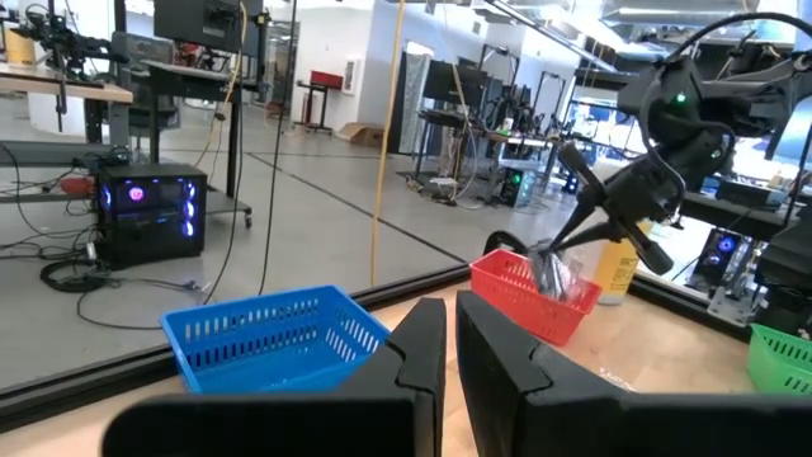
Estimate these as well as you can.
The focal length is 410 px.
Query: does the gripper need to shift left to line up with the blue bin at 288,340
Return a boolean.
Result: True
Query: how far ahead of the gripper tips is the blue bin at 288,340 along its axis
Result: 22.5 cm
